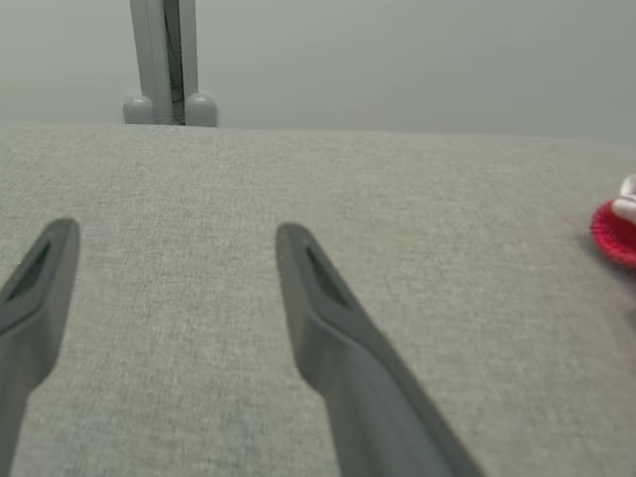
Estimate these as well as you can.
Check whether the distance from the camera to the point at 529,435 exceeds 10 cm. yes
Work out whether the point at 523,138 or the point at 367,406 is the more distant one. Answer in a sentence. Seen from the camera, of the point at 523,138 and the point at 367,406 the further one is the point at 523,138.
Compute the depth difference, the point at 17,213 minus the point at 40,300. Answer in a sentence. The extra depth of the point at 17,213 over the point at 40,300 is 14.2 cm.
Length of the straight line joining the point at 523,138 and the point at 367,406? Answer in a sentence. The actual distance between the point at 523,138 and the point at 367,406 is close to 30.8 cm.
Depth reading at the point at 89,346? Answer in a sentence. The photo places the point at 89,346 at a depth of 16.7 cm.
